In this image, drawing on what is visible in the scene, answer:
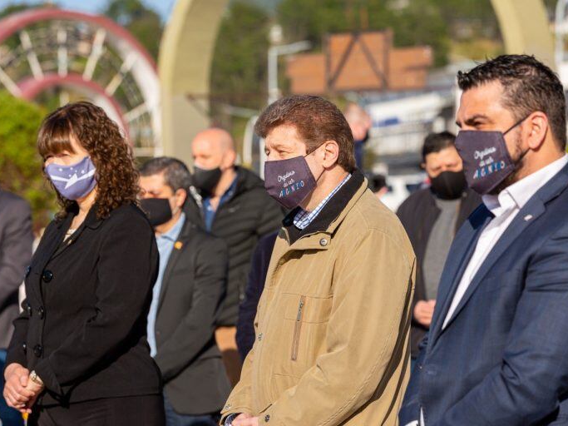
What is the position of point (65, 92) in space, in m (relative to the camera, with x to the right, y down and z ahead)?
(-7.01, -3.85, 33.30)

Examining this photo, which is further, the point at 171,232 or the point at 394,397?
the point at 171,232

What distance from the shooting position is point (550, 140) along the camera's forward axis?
3046mm

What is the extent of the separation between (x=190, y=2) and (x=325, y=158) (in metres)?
13.9

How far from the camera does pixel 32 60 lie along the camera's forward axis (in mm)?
28959

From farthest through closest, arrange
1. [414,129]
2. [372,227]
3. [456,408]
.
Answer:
1. [414,129]
2. [372,227]
3. [456,408]

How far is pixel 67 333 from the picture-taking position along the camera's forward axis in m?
4.22

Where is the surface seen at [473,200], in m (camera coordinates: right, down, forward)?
(1.14, -0.07, 6.24)

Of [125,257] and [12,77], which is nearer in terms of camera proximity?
[125,257]

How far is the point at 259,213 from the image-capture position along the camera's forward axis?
715cm

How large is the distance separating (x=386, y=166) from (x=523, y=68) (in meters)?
47.7

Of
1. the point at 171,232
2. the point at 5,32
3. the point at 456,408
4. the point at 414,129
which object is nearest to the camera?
the point at 456,408

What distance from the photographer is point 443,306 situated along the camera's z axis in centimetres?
319

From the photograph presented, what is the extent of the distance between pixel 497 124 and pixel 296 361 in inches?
42.8

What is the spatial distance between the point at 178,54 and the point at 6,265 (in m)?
11.2

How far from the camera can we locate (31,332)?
436 cm

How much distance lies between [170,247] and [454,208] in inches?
73.3

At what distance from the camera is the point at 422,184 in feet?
28.5

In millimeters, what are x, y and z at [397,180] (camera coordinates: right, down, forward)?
(3709, -1050, 33959)

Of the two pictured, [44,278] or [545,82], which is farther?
[44,278]

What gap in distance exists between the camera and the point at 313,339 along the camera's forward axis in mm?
3523

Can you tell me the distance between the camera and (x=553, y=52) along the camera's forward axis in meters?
12.1

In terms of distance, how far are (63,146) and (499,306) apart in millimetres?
2190
